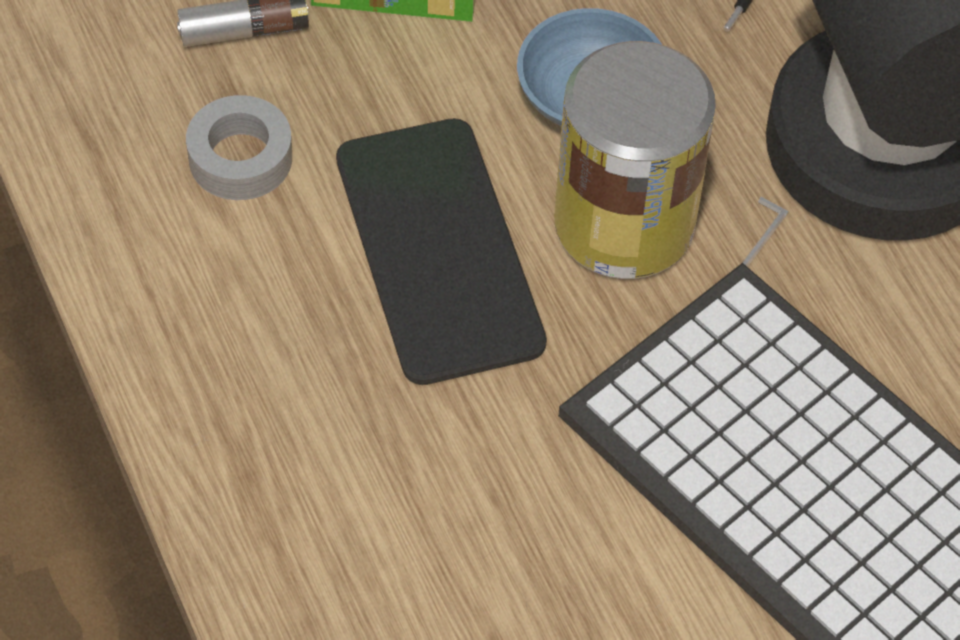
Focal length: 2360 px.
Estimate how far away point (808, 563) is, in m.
1.12
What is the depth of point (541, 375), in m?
1.19
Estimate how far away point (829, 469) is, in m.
1.15
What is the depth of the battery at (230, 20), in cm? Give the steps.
Real span ≈ 7.1 cm
Opposite edges: (178, 28), (307, 9)
Apparent span = √((307 - 178)² + (28 - 9)²) = 130 px
Depth = focal length · real span / apparent span = 2360 · 7.1 / 130 = 128.9 cm
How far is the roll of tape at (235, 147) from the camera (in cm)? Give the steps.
Real span ≈ 5.4 cm
Opposite edges: (188, 153), (291, 142)
Apparent span = √((291 - 188)² + (153 - 142)²) = 104 px
Depth = focal length · real span / apparent span = 2360 · 5.4 / 104 = 122.5 cm
